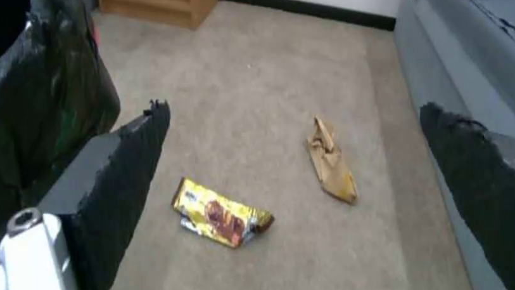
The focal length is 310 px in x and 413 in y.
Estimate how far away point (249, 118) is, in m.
0.85
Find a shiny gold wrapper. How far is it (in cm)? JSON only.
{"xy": [219, 219], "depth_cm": 59.9}
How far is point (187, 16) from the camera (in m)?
1.20
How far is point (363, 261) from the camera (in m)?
0.58
